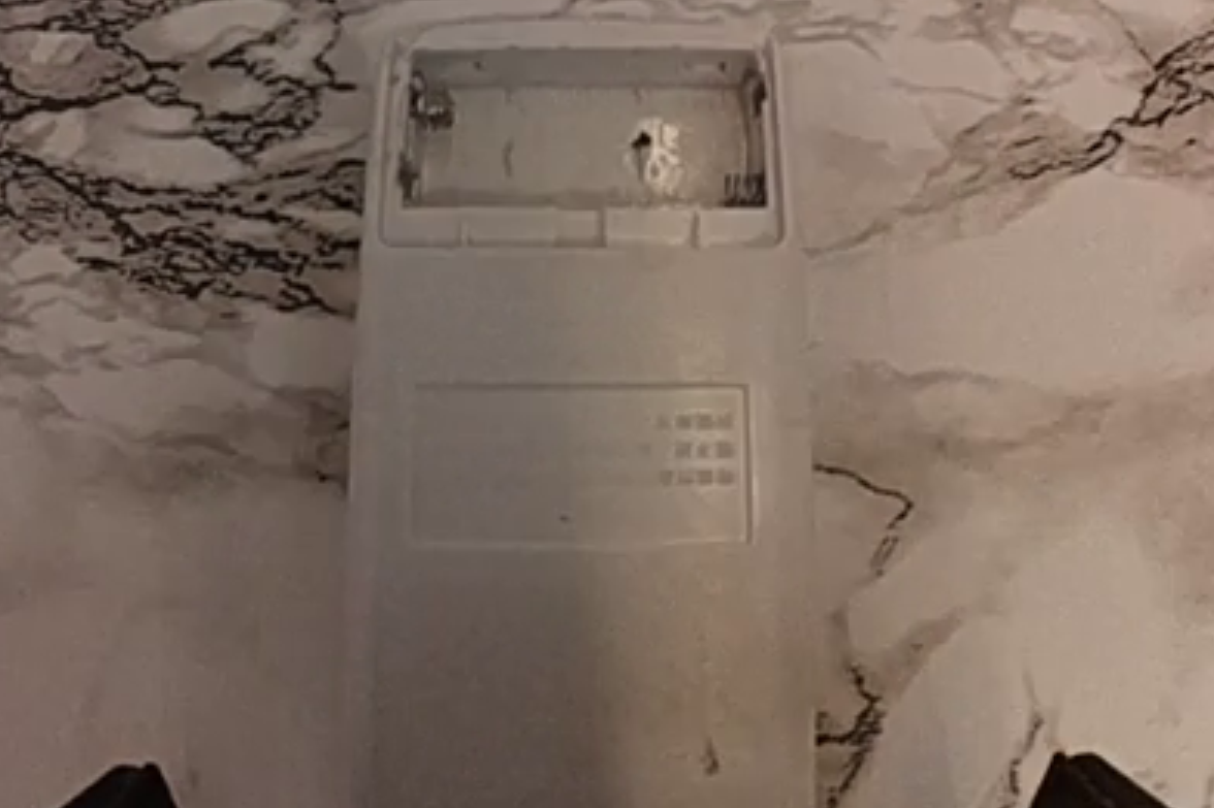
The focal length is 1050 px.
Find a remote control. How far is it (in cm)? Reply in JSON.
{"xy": [577, 741], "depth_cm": 10.7}
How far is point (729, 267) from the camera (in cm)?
12.1
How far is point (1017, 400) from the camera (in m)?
0.136
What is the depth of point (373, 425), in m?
0.116
